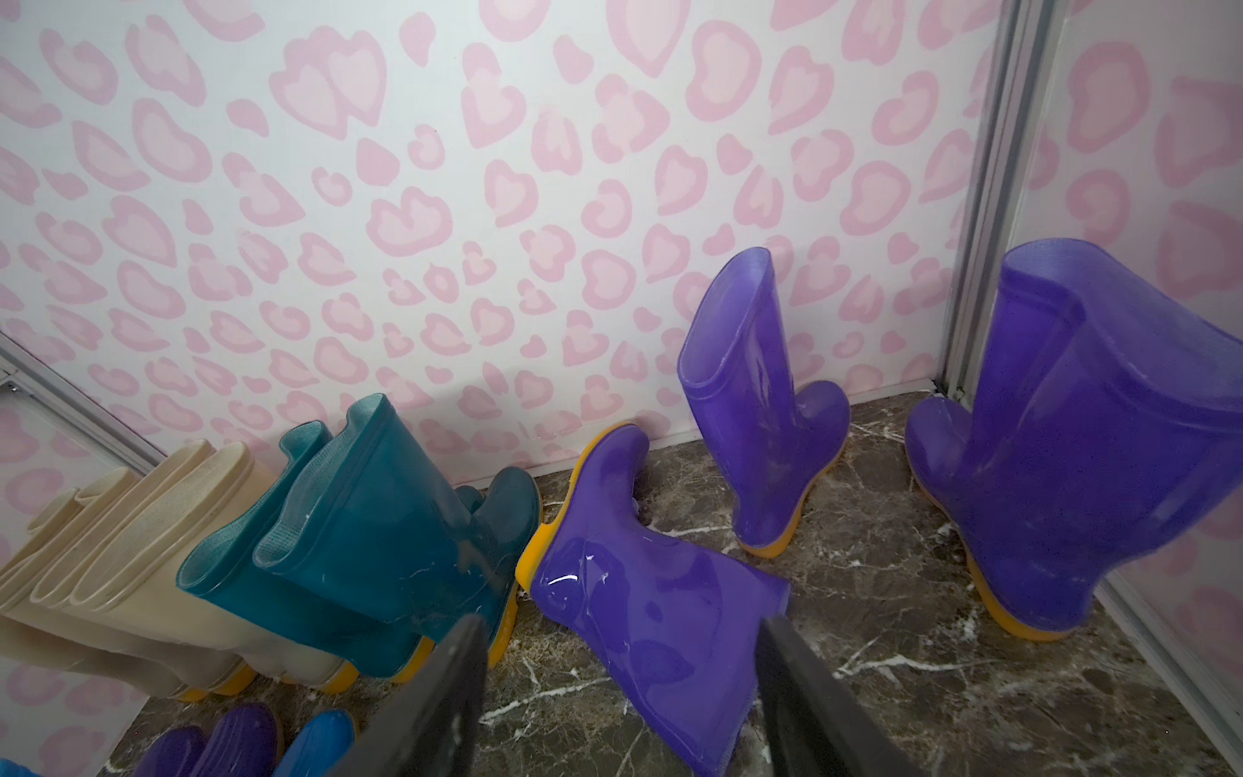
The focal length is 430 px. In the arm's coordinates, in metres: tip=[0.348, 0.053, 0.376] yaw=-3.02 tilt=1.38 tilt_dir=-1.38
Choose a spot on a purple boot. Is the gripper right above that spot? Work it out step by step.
Purple boot: pixel (646, 591)
Spot straight below the gripper: below the image
Gap right in the image ≈ -0.077 m
Gap up in the image ≈ 0.188 m
Image right, in the arm's axes = (cos(yaw), sin(yaw)) = (cos(-3.02), sin(-3.02)) = (-0.993, -0.121)
Image up, in the arm's axes = (-sin(yaw), cos(yaw)) = (0.121, -0.993)
Move = gap right × image right + gap up × image up = -0.077 × (-0.993, -0.121) + 0.188 × (0.121, -0.993) = (0.099, -0.177) m
Goal = tip + move = (0.348, 0.053) + (0.099, -0.177) = (0.447, -0.124) m
Distance to move = √(0.099² + (-0.177)²) = 0.203 m
Lined up (within 0.02 m)? 0.203 ≥ 0.02, so no
